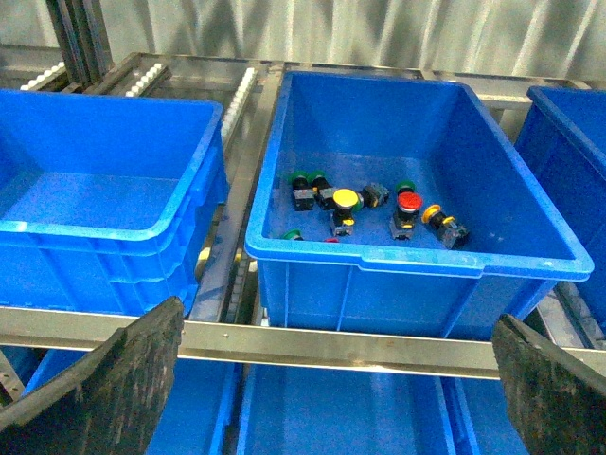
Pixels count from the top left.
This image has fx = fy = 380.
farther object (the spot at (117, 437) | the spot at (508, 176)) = spot at (508, 176)
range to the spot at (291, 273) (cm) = 43
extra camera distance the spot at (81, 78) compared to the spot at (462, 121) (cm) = 35
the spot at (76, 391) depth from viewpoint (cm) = 7
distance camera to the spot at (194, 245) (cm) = 52
